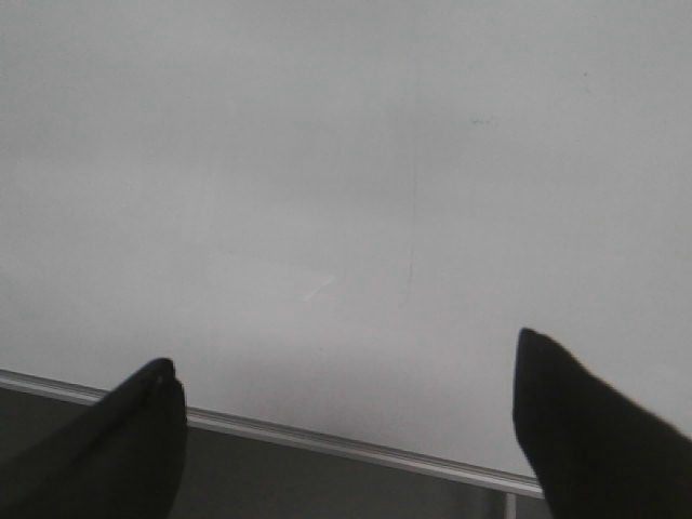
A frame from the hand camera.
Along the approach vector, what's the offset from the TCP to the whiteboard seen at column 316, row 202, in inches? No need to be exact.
8 inches
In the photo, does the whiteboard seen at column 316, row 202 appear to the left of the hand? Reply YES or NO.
YES
